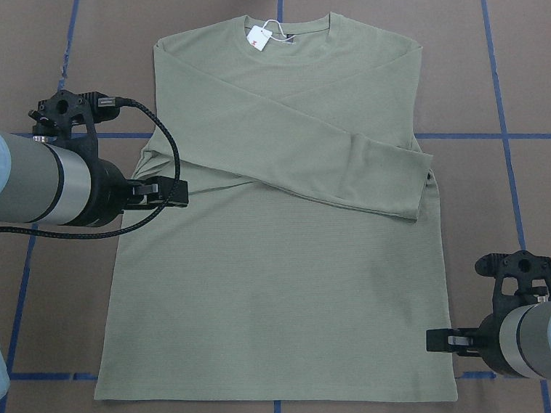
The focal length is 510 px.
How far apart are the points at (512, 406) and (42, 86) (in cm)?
95.0
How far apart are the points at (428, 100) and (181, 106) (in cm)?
44.8
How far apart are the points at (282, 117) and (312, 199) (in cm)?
16.2
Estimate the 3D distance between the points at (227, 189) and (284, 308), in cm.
22.0
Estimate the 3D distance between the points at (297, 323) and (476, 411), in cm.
28.8
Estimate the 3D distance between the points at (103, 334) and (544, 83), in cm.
87.8
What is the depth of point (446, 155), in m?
0.891
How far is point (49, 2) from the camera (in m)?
0.992
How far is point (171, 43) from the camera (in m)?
0.958
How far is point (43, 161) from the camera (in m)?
0.426
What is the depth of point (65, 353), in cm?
76.1
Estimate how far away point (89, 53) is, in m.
0.955
